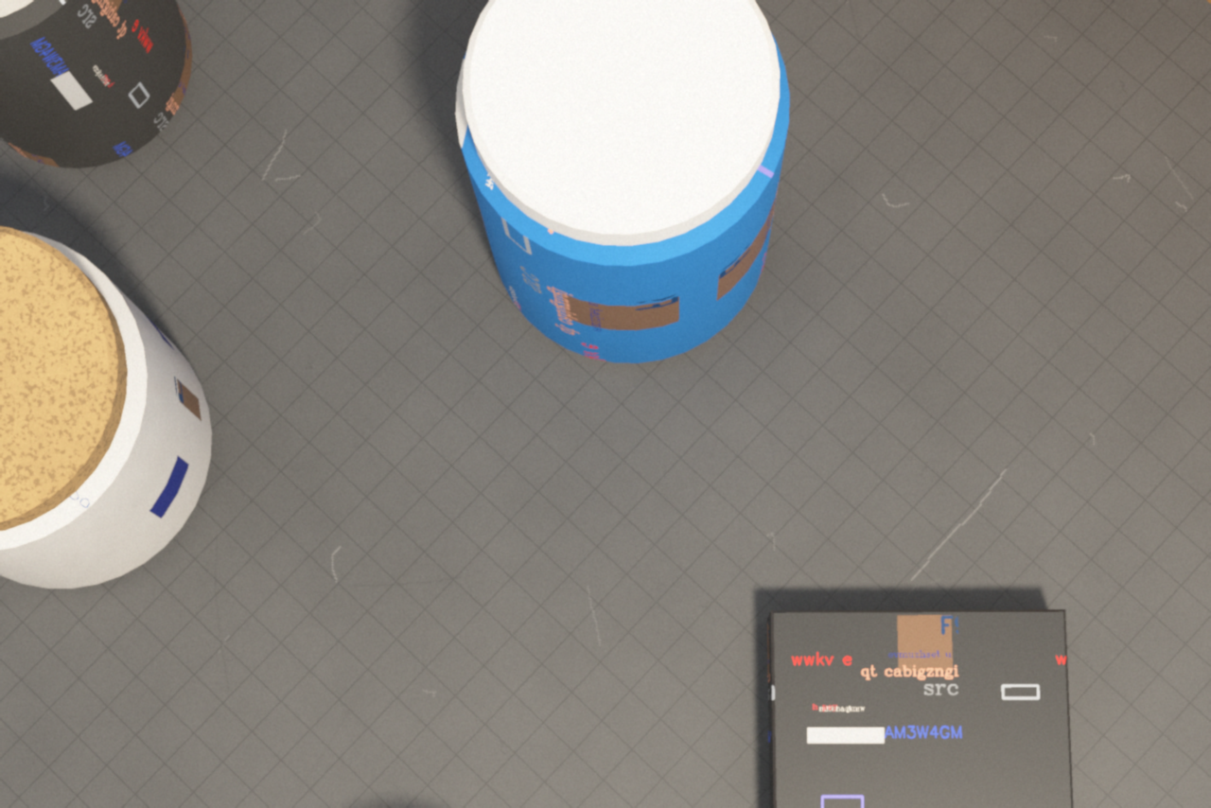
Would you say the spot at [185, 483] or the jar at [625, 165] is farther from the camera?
spot at [185, 483]
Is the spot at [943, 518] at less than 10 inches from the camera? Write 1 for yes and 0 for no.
0
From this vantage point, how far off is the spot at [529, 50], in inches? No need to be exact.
22
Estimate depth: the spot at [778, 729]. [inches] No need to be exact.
26
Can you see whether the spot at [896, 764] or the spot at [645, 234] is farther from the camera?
spot at [896, 764]
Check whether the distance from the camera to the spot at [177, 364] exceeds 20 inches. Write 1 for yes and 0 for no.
1
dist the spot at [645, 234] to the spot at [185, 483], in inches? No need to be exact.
7
